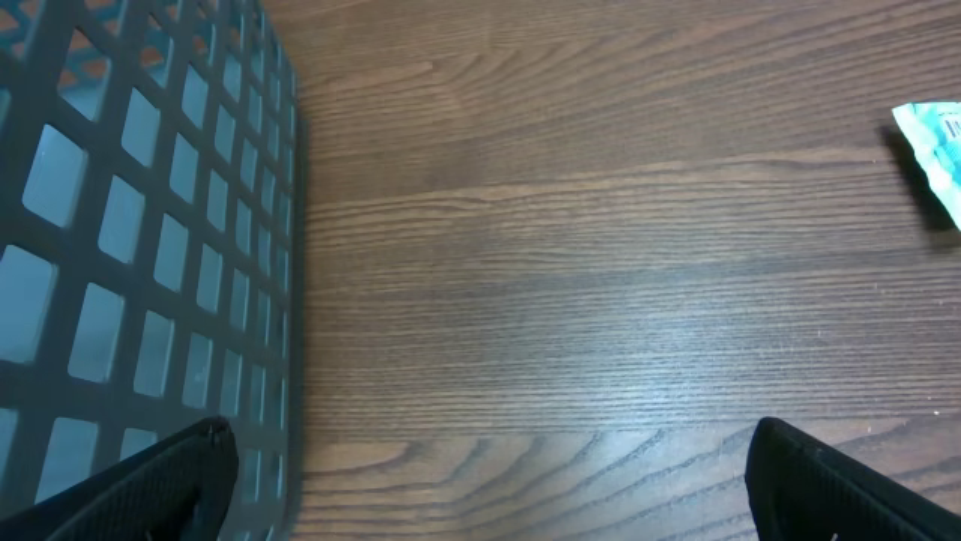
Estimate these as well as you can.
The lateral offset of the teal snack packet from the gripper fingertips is 25 centimeters to the right.
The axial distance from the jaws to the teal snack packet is 21 centimeters.
